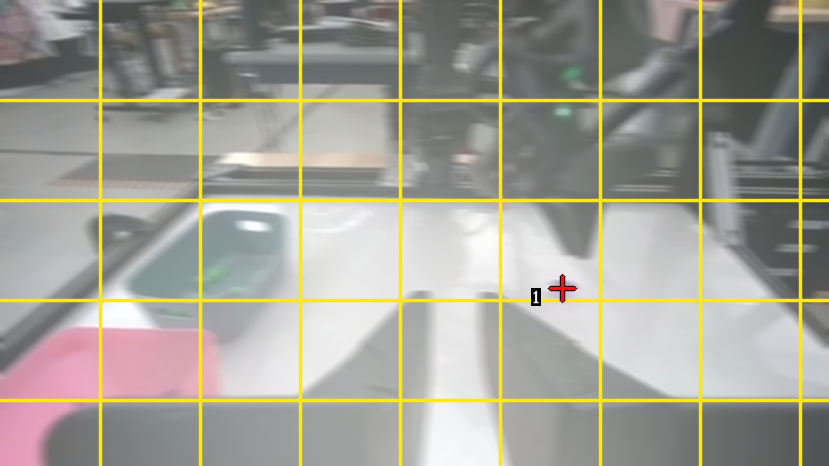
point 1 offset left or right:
Right by 140 millimetres.
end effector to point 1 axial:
298 millimetres.
